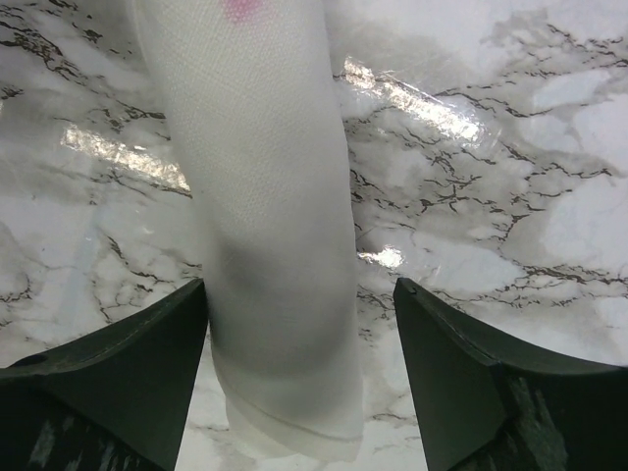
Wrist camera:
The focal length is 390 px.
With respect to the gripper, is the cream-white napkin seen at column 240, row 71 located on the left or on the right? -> left
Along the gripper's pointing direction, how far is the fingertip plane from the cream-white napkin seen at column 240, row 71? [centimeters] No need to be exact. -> roughly 2 centimeters
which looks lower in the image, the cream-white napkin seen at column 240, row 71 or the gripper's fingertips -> the gripper's fingertips
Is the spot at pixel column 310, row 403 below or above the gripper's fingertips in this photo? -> below
